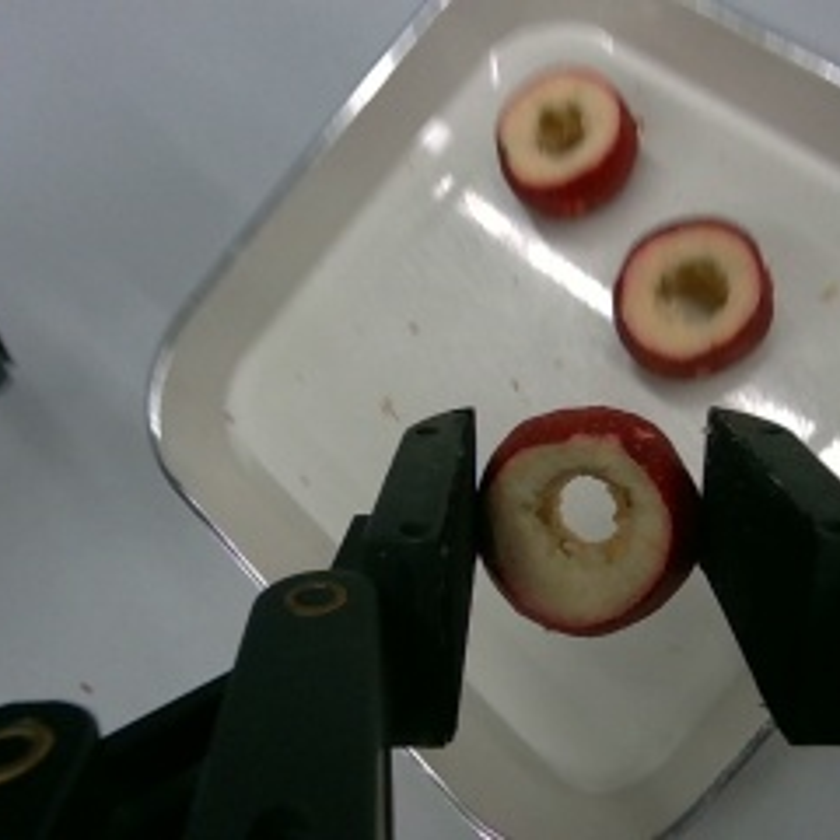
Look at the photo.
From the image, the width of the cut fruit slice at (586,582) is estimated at 2.3 centimetres.
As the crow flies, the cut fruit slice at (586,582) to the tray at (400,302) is 11.2 centimetres.
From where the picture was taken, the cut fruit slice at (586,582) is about 8.2 centimetres away.
